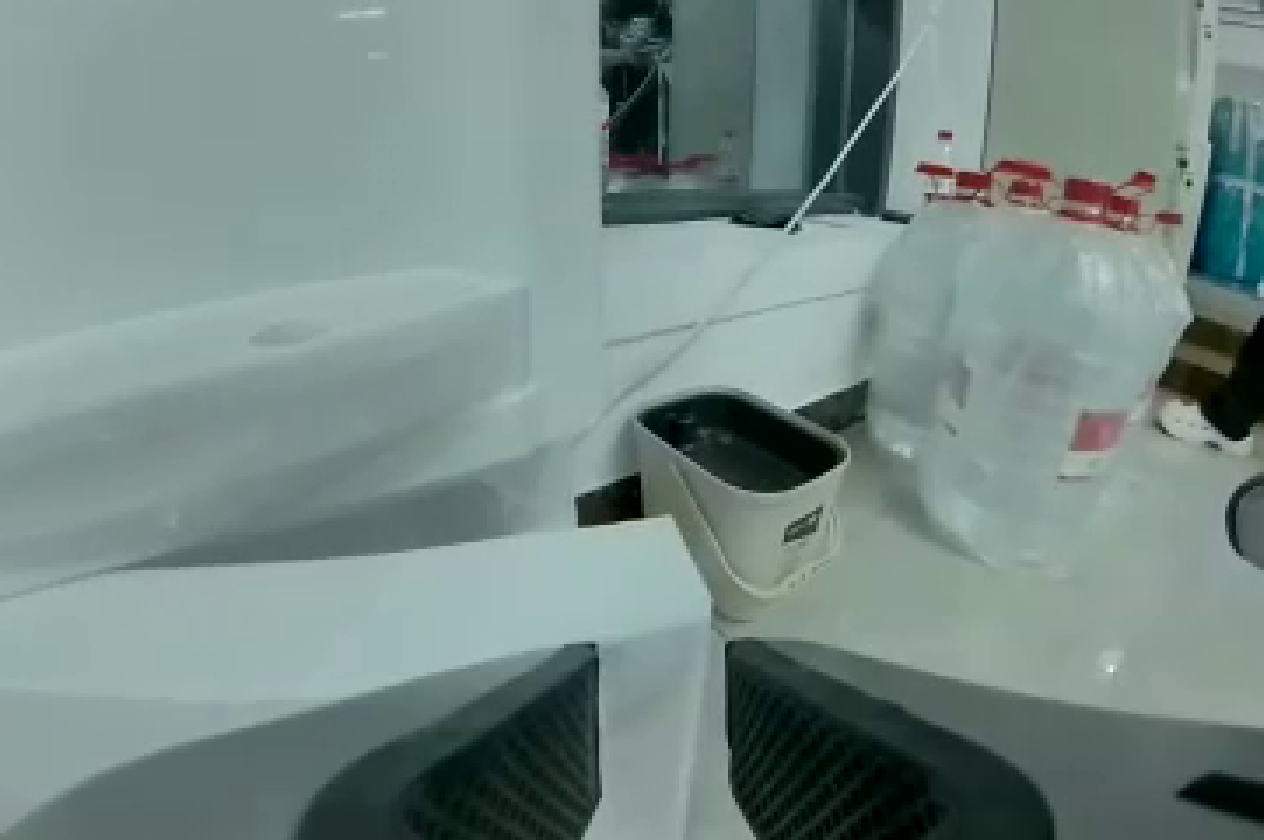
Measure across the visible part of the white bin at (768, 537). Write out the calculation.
Physical size: about 27.1 cm
Edges: (687, 396), (813, 572)
Size in the image = sqrt((813 - 687)^2 + (572 - 396)^2) = 216 px
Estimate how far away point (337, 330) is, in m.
0.114
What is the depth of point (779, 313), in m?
0.764
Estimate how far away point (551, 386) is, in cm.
16.7
